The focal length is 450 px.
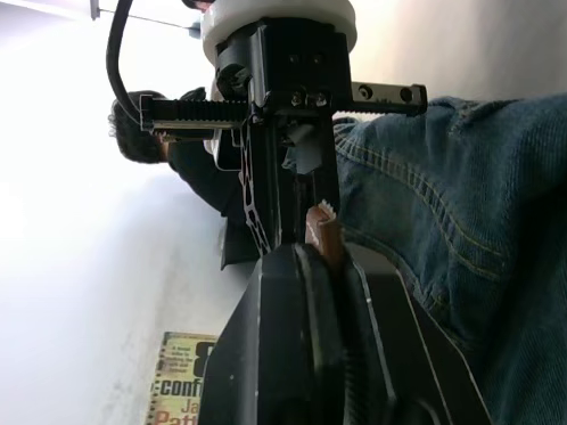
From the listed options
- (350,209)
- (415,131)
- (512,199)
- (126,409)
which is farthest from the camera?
(126,409)

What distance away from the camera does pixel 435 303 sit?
183mm

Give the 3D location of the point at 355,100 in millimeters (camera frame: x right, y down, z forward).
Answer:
(29, -44, 179)

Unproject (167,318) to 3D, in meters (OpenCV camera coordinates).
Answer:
(-0.234, 0.214, 0.903)

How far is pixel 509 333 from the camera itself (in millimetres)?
154

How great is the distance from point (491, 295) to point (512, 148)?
5.2 centimetres

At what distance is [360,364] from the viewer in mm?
64

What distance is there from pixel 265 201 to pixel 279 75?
4.7cm

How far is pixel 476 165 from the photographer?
0.166m

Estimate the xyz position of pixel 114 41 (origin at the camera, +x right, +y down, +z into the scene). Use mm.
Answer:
(-74, -74, 200)

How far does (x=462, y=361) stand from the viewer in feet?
0.204

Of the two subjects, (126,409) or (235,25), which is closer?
(235,25)

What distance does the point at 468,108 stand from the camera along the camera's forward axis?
0.177 meters

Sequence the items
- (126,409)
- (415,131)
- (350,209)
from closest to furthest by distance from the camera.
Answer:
(415,131) → (350,209) → (126,409)

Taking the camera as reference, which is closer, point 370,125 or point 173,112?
point 173,112

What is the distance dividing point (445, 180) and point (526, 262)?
0.050 meters

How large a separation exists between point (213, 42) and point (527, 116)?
0.117 m

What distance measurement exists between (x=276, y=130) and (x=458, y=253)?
0.085 metres

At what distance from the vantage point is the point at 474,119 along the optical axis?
0.171m

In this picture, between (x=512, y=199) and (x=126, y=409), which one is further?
(x=126, y=409)

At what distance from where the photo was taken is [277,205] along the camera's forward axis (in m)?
0.172

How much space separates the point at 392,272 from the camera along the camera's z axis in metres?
0.073
